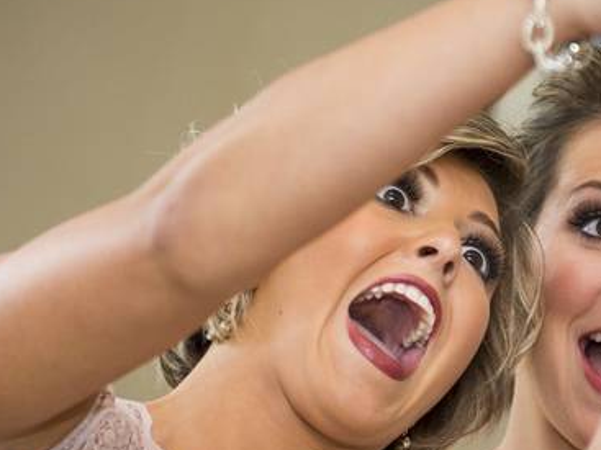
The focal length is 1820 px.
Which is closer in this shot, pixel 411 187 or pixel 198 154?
pixel 198 154

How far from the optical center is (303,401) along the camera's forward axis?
5.34 feet

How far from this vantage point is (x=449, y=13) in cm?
116

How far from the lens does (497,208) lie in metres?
1.83

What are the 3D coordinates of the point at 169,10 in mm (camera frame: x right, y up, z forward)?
(-287, 473, 4070)

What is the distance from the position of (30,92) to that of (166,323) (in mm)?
2885

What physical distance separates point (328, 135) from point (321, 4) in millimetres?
2859

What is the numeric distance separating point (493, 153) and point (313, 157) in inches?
25.3

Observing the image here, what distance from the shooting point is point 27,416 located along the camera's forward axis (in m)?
1.40

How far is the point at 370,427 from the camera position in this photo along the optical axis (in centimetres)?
162

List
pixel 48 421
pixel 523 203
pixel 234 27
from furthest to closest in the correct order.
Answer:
pixel 234 27, pixel 523 203, pixel 48 421

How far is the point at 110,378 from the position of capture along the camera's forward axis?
1.35 m

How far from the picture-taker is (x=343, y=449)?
1.68 meters

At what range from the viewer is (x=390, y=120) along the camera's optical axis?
3.81 feet

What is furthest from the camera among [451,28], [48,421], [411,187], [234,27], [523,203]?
[234,27]

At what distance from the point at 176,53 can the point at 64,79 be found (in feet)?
0.82

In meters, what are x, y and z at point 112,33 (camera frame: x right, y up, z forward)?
(-0.41, 0.42, 4.08)

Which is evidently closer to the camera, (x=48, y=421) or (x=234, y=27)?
(x=48, y=421)

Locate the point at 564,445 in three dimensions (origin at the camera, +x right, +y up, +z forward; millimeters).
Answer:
(295, -248, 2019)

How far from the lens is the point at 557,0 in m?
1.15

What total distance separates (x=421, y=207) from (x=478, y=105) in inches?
22.5

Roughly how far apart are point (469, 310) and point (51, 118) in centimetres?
252

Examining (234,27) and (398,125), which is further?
(234,27)
